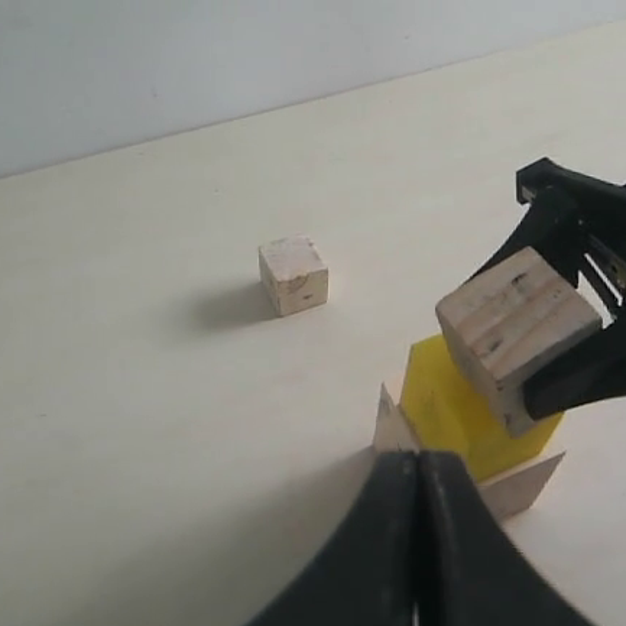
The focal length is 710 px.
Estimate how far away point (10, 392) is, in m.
0.466
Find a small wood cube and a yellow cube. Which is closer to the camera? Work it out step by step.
Small wood cube: at (295, 273), depth ~ 50.2 cm
Yellow cube: at (450, 415), depth ~ 33.8 cm
Depths: 33.8 < 50.2
Closer: yellow cube
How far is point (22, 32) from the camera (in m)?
0.504
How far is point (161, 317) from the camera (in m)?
0.515
